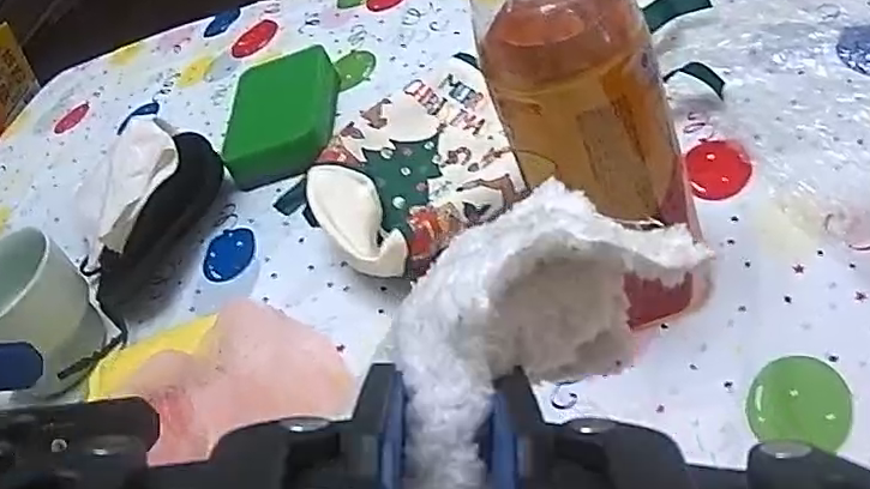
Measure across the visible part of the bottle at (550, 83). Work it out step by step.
Actual size: about 5.9 cm
Edge pixels: (492, 99), (654, 57)
Size in pixels = sqrt((654 - 492)^2 + (99 - 57)^2) = 167 px
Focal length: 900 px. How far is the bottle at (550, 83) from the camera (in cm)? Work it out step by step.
Distance = focal length * actual size / size in pixels = 900 * 5.9 / 167 = 31.8 cm
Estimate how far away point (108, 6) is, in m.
3.21
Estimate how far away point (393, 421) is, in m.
0.12
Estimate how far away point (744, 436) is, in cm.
31.6
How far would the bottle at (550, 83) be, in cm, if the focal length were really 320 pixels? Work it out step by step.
Distance = focal length * actual size / size in pixels = 320 * 5.9 / 167 = 11.3 cm
